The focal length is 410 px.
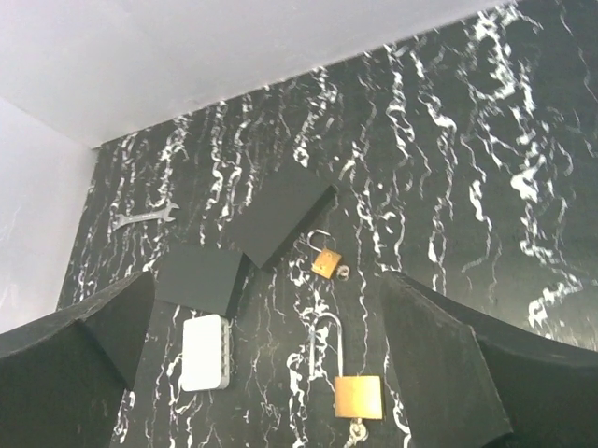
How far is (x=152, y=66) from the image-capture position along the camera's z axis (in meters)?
0.75

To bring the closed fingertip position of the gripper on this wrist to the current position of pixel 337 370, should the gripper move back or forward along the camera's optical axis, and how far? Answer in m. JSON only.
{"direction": "forward", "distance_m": 0.357}

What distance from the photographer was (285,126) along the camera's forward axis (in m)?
0.71

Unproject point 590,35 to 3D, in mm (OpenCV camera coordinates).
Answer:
(360, -234, 524)

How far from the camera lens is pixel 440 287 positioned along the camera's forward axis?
1.605 ft

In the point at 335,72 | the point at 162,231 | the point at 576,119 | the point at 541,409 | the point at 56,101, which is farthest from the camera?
the point at 56,101

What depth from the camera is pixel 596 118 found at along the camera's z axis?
484 millimetres

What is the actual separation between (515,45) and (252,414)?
61.0 cm

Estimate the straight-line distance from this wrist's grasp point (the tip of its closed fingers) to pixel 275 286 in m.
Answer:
0.45

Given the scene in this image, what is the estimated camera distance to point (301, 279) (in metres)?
0.58

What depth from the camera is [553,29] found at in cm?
54.9

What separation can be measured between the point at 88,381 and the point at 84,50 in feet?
2.62

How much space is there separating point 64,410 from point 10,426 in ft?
0.06

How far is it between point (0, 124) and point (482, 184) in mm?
932

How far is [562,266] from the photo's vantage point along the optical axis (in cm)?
44.2

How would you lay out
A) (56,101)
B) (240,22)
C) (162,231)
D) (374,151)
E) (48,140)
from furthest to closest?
(48,140), (56,101), (162,231), (240,22), (374,151)

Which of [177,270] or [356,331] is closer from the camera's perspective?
[356,331]

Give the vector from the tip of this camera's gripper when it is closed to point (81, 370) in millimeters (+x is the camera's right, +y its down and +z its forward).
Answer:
(-32, 15, -58)

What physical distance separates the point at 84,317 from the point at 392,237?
479 mm

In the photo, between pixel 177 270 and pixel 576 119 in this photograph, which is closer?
pixel 576 119

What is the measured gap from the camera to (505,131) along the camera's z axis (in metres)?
0.53

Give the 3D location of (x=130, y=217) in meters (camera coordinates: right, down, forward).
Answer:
(-0.347, -0.014, 0.809)

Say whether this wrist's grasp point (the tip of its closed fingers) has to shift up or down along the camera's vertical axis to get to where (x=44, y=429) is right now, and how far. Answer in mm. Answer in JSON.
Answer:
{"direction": "down", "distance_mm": 21}

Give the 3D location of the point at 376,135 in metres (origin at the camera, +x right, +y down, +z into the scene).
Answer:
(0.113, -0.131, 0.611)

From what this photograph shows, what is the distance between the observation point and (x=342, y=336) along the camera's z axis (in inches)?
20.45

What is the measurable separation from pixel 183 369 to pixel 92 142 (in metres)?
0.67
